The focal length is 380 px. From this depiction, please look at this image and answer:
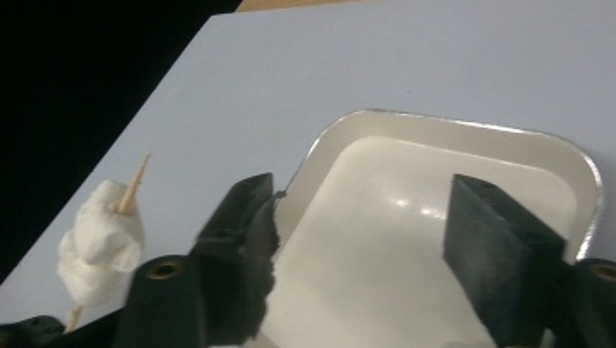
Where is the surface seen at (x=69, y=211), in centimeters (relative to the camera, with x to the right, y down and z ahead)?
(-26.7, 4.2, 43.0)

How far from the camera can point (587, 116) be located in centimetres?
17.2

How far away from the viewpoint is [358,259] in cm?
19.7

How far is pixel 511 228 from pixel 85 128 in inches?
27.95

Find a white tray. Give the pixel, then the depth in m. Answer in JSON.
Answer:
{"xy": [468, 136], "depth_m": 0.188}

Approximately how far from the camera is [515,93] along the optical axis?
199 mm

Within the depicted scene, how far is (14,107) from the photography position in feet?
1.926

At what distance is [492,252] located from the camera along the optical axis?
79 millimetres

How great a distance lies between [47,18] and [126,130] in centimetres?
28.4

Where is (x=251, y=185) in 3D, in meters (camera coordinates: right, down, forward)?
(-0.015, 0.003, 0.103)

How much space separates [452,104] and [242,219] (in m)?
0.177

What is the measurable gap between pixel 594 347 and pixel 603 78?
0.586 feet

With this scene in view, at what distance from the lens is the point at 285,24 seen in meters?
0.386

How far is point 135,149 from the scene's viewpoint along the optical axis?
421 mm

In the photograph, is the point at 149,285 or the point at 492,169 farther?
the point at 492,169

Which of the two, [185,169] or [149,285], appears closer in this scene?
[149,285]

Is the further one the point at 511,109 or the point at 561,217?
the point at 511,109

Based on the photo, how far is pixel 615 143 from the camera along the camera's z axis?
15.9 centimetres
